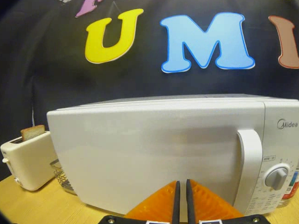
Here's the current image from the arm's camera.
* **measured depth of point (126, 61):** 58.6 cm
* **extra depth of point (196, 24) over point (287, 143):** 35.7 cm
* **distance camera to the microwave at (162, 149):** 16.5 cm
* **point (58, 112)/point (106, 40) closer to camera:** point (58, 112)
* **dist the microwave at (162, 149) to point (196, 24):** 56.6 cm
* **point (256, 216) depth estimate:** 5.0 cm
